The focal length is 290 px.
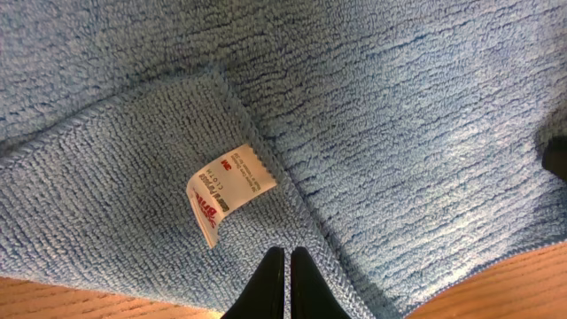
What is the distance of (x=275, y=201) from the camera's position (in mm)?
122

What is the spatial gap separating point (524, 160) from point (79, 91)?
20.8 centimetres

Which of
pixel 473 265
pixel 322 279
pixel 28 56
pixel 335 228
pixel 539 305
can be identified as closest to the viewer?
pixel 322 279

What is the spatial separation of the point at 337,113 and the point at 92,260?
0.11m

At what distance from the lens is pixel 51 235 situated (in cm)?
10.1

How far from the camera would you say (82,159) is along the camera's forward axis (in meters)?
0.10

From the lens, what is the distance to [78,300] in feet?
0.36

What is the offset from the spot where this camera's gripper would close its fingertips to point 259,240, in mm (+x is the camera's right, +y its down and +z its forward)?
(-10, 0, 27)

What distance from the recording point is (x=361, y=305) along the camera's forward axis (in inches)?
5.53

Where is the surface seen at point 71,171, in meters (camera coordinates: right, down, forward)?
(-0.075, 0.004, 0.100)

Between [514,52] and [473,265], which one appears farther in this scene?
[473,265]

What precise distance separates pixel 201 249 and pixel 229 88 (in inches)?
2.57

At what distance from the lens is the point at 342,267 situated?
136 mm

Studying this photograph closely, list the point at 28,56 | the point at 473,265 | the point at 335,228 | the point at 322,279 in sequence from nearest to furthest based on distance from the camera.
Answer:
the point at 322,279
the point at 28,56
the point at 335,228
the point at 473,265

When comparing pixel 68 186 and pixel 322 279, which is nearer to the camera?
pixel 322 279

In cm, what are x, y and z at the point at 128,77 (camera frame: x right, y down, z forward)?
(-5.5, -2.9, 10.0)

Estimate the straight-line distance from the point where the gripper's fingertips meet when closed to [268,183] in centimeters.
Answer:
3.3

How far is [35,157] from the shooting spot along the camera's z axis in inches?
3.76

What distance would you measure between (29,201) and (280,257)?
8.8 centimetres

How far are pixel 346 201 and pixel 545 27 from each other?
0.13 m

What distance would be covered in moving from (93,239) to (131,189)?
2.3cm

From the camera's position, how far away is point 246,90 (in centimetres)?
11.0

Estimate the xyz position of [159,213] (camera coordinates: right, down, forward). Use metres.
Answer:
(-0.049, 0.021, 0.111)

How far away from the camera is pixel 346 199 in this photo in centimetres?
13.0

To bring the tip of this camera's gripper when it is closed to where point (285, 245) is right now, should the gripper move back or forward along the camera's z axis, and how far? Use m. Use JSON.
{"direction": "forward", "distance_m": 0.030}

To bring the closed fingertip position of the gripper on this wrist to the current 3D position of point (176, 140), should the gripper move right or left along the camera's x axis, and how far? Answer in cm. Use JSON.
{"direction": "left", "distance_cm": 4.0}

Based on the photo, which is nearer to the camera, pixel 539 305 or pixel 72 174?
pixel 72 174
